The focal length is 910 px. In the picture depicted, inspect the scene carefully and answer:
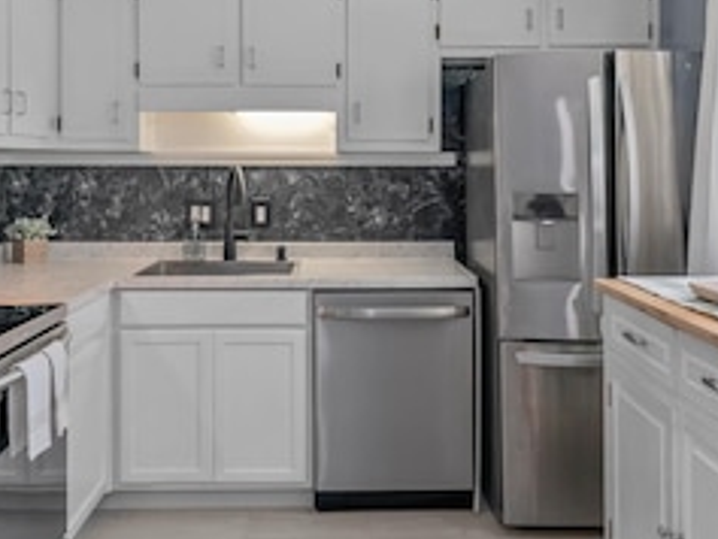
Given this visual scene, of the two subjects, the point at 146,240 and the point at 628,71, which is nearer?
the point at 628,71

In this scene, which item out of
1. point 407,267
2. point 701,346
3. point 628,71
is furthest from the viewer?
point 407,267

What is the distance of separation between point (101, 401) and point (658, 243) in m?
2.19

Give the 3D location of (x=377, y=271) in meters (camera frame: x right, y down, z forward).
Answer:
(0.07, -0.01, 3.99)

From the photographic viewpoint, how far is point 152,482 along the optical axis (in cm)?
369

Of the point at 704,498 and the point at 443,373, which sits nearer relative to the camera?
the point at 704,498

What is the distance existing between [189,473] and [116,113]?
1.55 m

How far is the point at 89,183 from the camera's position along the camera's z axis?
13.8 feet

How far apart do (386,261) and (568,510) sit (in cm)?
132

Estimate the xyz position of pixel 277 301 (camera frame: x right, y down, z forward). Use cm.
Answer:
(-34, 11, 366)

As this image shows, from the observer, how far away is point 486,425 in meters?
3.77

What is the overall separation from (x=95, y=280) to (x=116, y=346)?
11.8 inches

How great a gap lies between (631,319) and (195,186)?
2.34 metres

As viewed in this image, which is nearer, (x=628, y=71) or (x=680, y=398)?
(x=680, y=398)

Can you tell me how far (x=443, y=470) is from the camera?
3765 mm

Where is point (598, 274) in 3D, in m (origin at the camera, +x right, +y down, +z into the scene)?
(0.89, 0.00, 3.49)

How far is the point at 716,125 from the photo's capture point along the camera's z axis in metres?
3.17

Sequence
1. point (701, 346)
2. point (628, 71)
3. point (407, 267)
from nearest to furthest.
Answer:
point (701, 346) < point (628, 71) < point (407, 267)

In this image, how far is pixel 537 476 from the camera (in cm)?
357

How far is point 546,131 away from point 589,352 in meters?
0.85

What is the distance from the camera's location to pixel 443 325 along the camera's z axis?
3688 mm

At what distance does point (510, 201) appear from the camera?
3.50 m

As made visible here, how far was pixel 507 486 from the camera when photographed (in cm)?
358
